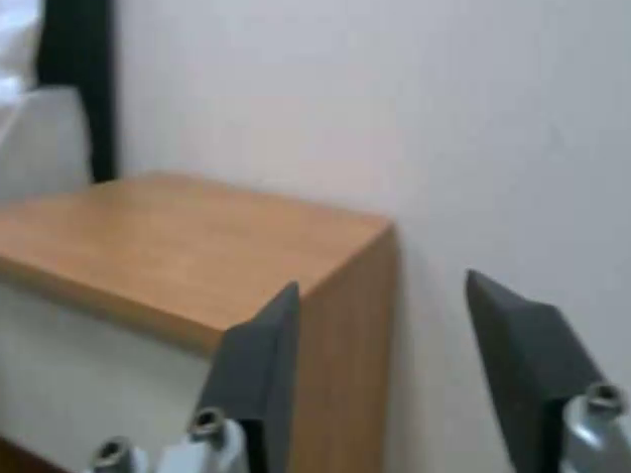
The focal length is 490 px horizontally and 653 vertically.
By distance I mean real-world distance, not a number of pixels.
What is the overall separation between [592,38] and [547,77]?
0.171 feet

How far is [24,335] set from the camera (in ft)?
1.57

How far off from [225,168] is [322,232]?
24.3 cm

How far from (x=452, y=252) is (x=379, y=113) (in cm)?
16.5

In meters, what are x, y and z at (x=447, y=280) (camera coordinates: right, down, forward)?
(0.172, 0.044, 0.632)

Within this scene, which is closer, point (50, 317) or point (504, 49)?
point (50, 317)

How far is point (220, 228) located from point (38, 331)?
0.19 m

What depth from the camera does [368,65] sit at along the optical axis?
0.63 meters

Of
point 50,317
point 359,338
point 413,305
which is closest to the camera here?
point 50,317

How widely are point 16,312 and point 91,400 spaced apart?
101mm

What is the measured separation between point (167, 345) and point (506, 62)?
436mm

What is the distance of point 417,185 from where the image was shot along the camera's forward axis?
63.0 cm

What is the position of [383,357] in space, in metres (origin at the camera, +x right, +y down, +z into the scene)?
(0.091, 0.122, 0.647)

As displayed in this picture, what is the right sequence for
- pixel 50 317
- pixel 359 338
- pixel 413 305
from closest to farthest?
pixel 50 317, pixel 359 338, pixel 413 305

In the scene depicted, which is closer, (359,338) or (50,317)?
(50,317)

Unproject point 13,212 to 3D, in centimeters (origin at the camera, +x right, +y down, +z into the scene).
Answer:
(-33.3, -1.9, 56.1)

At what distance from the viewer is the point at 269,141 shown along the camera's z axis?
0.71 meters

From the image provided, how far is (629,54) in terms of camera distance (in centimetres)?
50.7

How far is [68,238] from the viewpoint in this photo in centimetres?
49.3

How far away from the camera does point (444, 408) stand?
664mm

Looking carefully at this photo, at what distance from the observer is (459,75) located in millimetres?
587

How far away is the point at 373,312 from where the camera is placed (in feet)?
1.93
